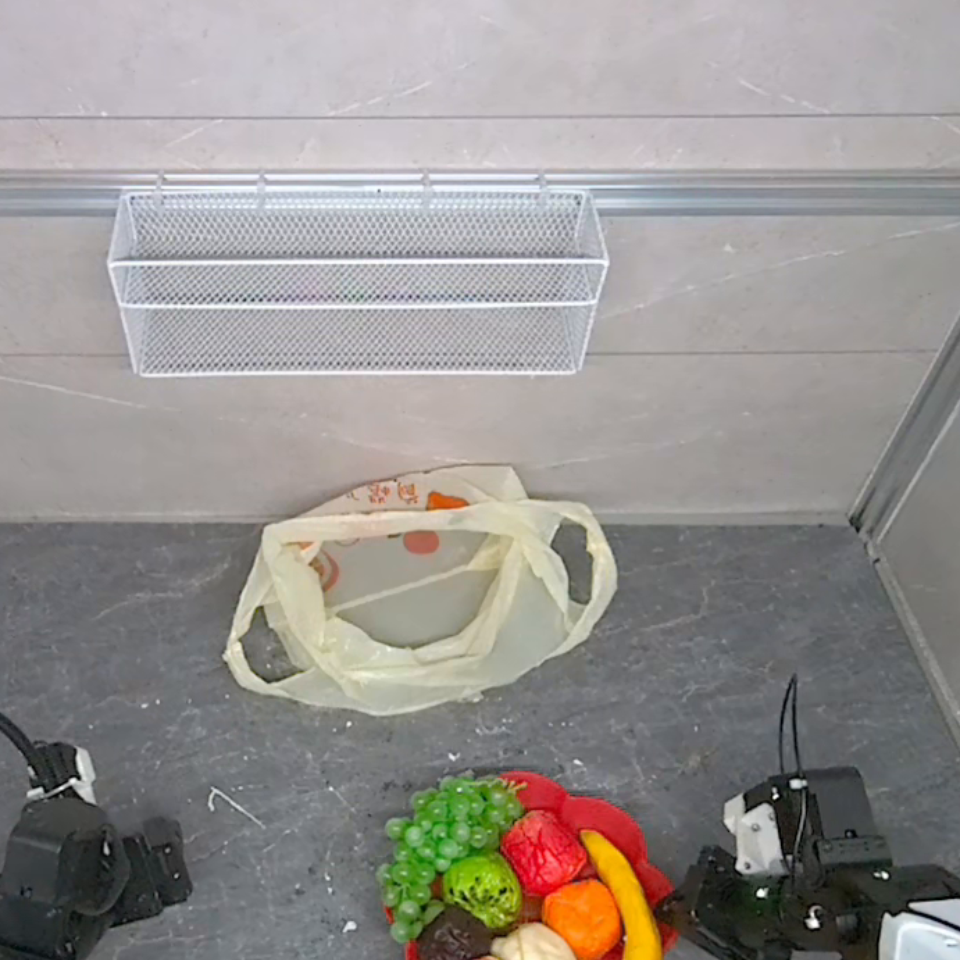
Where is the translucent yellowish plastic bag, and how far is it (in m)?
(427, 588), 1.161 m
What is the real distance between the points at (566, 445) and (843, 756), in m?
0.449
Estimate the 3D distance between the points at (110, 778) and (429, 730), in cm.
32.7
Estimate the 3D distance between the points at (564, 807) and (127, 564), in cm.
57.5
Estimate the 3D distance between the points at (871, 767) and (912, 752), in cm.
5.4
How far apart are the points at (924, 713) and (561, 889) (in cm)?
47.8
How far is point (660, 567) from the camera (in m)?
1.182
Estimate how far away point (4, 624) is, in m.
1.137
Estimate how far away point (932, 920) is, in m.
0.592
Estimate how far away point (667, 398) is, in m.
1.125
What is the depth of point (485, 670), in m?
1.066
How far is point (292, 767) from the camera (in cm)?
101.8
